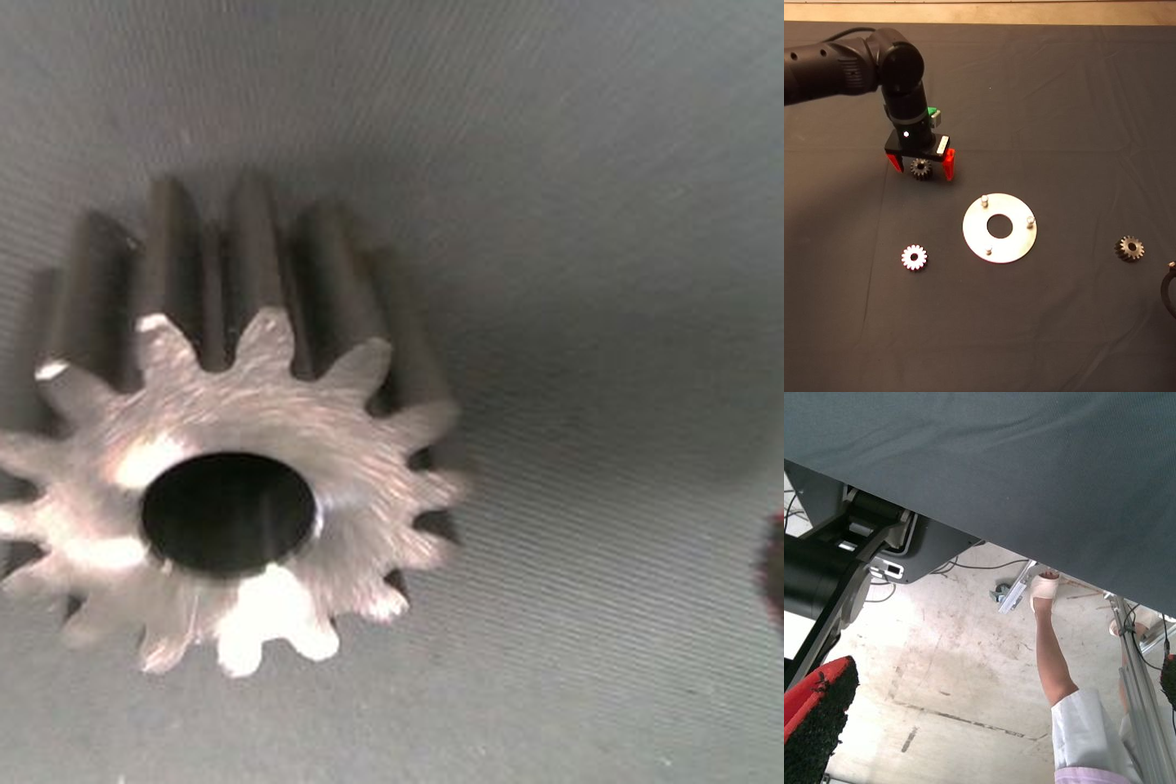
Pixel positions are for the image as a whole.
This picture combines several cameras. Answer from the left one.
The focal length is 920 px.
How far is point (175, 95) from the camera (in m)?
0.082
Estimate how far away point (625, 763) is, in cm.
14.6
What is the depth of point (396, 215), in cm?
9.0
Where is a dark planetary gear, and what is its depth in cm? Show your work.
Pixel: (222, 495)
Opposite edges: (141, 660), (344, 214)
Size in the image = √((344 - 141)² + (660 - 214)²) = 490 px
Actual size ≈ 4.5 cm
Distance = focal length · actual size / size in the image = 920 · 4.5 / 490 = 8.4 cm
